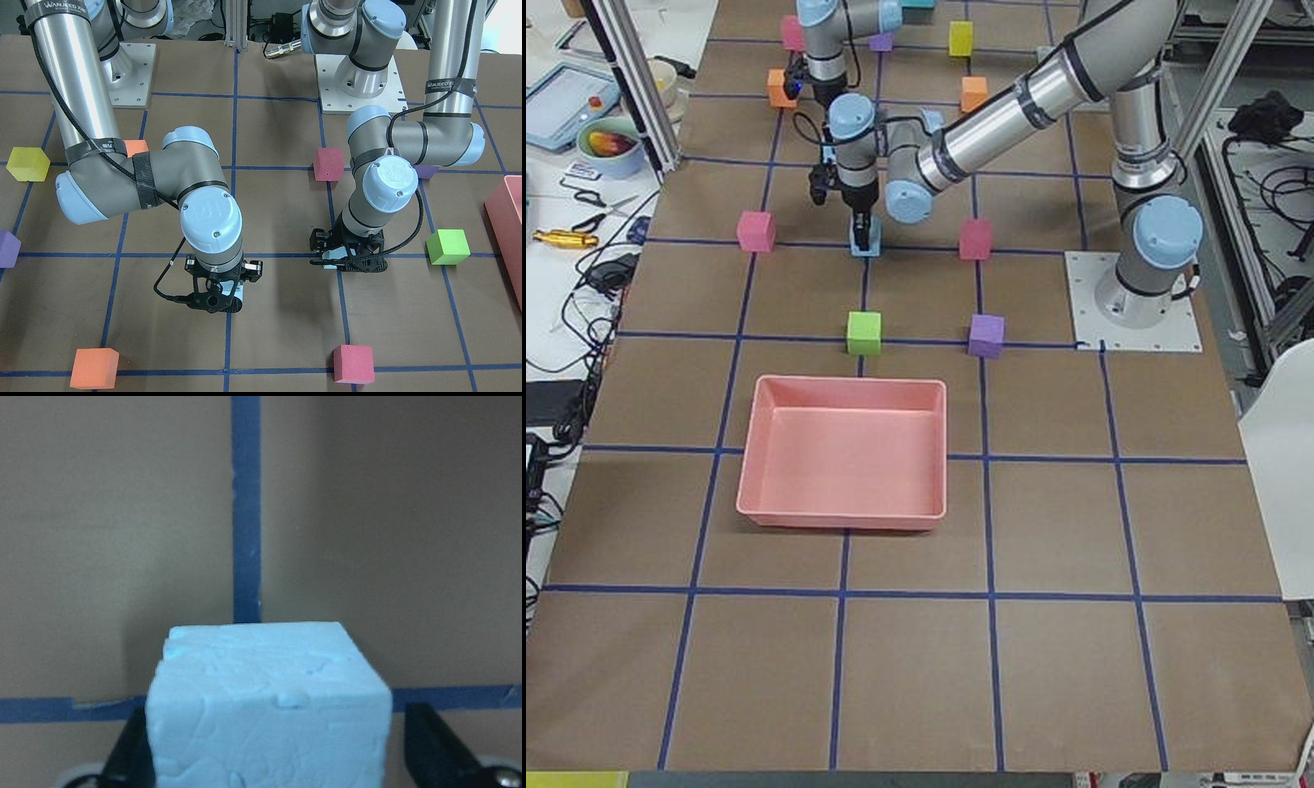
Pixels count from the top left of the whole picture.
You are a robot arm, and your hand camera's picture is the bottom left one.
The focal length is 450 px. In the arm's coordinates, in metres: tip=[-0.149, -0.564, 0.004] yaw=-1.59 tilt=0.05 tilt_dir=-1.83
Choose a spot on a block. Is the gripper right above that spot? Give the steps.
Block: at (266, 706)
Spot straight below the gripper: (275, 704)
Error right in the picture: about -0.008 m
Error up in the picture: about 0.028 m
Picture right, in the arm's axes = (cos(yaw), sin(yaw)) = (cos(-1.59), sin(-1.59)) = (-0.019, -1.000)
Picture up, in the arm's axes = (-sin(yaw), cos(yaw)) = (1.000, -0.019)
Move = error right * picture right + error up * picture up = -0.008 * (-0.019, -1.000) + 0.028 * (1.000, -0.019) = (0.028, 0.007) m
Goal = tip + move = (-0.149, -0.564) + (0.028, 0.007) = (-0.121, -0.557) m
Length of the move = sqrt(0.028^2 + 0.007^2) = 0.029 m
Lined up (within 0.02 m)? 0.029 >= 0.02, so no
